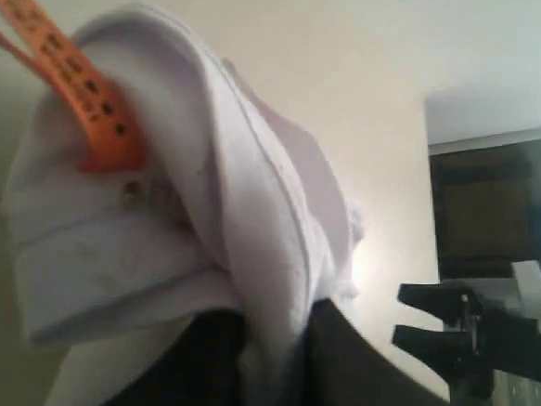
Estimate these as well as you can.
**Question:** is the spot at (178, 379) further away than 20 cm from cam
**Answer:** No.

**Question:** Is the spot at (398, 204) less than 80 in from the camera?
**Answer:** Yes.

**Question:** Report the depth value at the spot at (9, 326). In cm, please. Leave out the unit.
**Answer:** 22.9

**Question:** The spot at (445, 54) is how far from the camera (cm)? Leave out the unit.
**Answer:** 84.2

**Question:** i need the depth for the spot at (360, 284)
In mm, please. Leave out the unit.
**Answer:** 625

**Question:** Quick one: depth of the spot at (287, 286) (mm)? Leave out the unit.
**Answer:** 94

